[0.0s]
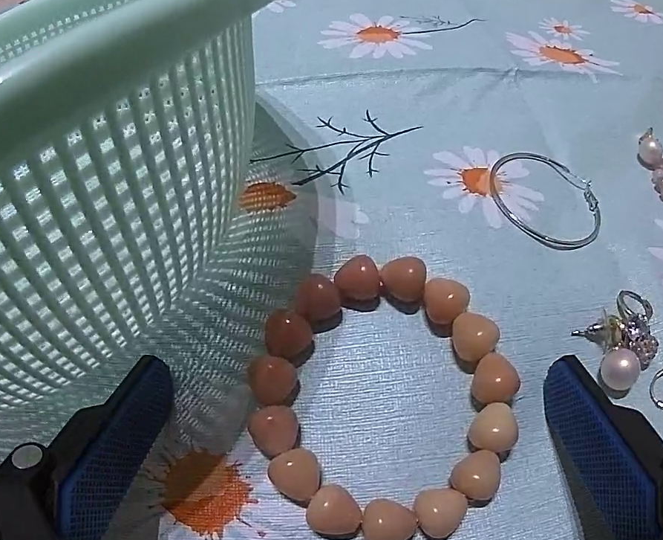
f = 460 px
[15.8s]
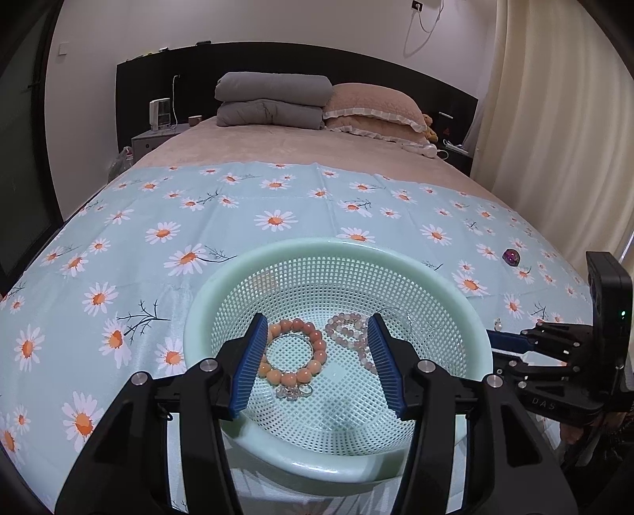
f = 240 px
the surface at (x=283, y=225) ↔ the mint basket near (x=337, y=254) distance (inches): 6
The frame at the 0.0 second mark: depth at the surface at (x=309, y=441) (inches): 4
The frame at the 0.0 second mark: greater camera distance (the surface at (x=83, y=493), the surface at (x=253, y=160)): surface at (x=253, y=160)
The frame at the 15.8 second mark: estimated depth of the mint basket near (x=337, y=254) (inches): 9
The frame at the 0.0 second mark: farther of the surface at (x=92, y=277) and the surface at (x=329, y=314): surface at (x=329, y=314)
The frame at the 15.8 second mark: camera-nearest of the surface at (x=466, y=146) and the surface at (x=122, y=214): surface at (x=122, y=214)
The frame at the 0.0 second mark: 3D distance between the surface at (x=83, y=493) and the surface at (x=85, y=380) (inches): 2
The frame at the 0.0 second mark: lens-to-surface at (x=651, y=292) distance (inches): 5
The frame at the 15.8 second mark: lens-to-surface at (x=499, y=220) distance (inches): 23
